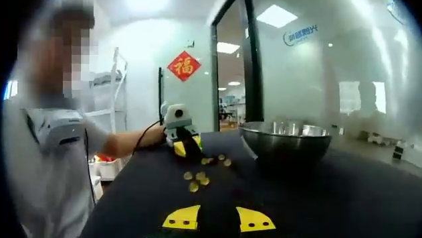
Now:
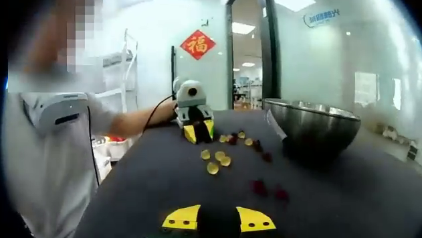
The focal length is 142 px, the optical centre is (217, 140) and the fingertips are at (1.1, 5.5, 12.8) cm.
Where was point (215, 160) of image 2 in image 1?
[196, 180]
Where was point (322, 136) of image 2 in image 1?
[293, 155]
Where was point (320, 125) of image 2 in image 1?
[290, 146]
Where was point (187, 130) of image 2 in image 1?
[177, 146]
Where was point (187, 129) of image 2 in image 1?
[177, 145]
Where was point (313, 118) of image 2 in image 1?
[283, 141]
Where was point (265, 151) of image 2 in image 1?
[243, 170]
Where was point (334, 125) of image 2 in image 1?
[302, 145]
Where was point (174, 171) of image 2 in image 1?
[163, 187]
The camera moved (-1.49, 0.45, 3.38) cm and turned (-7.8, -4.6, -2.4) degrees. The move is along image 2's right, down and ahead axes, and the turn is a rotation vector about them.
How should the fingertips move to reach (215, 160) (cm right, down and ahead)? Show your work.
Same point in image 1: (196, 180)
Lens distortion: small
Corrected for the turn = (196, 180) rotated by (7.8, 4.6, 2.4) degrees = (207, 159)
Shift in x = 207 - 215 = -8 px, too small to triangulate
Estimated depth ≈ 21.8 cm
Right of the camera = (x - centre x) * depth / focal length = (215 - 217) * 21.8 / 142 = -0.3 cm
Down from the camera = (y - centre y) * depth / focal length = (160 - 140) * 21.8 / 142 = 3.1 cm
Offset = (right, down, depth) - fingertips = (-0.3, 3.1, 21.8) - (1.1, 5.5, 12.8) = (-1.4, -2.4, 9.0) cm
Between the fingers? no
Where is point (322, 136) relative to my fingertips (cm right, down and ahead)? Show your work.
Same point in image 1: (293, 155)
Lens distortion: too large to triangulate
Estimated depth ≈ 15.8 cm
Right of the camera ≈ 14.7 cm
Down from the camera ≈ -0.6 cm
Offset = (right, down, depth) - fingertips = (14.7, -0.6, 15.8) - (1.1, 5.5, 12.8) = (13.6, -6.1, 3.0) cm
Between the fingers? no
